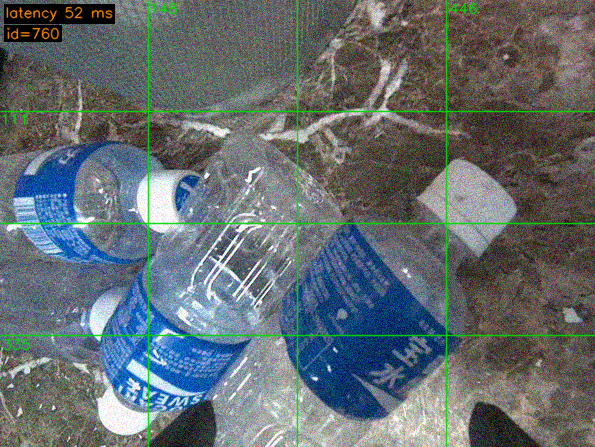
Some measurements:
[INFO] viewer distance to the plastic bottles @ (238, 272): 12 cm.
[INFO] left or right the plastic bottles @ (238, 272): Left.
